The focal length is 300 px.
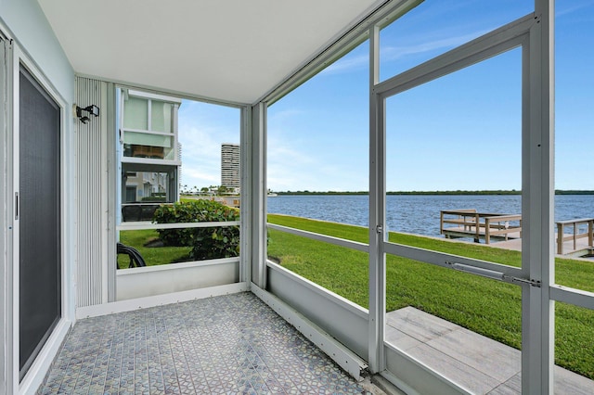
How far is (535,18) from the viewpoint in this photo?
1.26 metres

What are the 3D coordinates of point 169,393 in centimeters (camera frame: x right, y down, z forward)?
(-82, 126, 192)

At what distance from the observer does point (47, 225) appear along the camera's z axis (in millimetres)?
2287

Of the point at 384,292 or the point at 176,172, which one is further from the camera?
the point at 176,172

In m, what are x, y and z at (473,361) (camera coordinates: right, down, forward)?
(0.93, 0.86, 1.56)

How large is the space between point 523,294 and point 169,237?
354 cm

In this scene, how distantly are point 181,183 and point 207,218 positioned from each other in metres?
0.57

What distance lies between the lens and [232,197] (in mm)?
4090

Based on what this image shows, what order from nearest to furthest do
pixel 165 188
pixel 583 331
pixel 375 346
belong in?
pixel 583 331, pixel 375 346, pixel 165 188

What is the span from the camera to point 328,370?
2.17 m

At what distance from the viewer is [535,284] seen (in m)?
1.27

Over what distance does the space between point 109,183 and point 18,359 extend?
1.96m

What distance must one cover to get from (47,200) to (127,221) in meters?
1.19

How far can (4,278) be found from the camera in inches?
59.7

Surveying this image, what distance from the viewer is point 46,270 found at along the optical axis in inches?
89.8

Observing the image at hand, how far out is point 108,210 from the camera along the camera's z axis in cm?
325

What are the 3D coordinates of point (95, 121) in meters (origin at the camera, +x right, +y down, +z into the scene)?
(-2.15, -0.80, 3.17)

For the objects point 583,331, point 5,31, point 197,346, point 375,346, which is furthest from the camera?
point 197,346

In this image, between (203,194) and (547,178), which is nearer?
(547,178)

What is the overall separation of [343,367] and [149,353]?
60.5 inches

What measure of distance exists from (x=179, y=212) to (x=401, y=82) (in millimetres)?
2988

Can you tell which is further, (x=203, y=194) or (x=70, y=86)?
(x=203, y=194)

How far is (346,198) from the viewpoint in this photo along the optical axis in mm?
2814
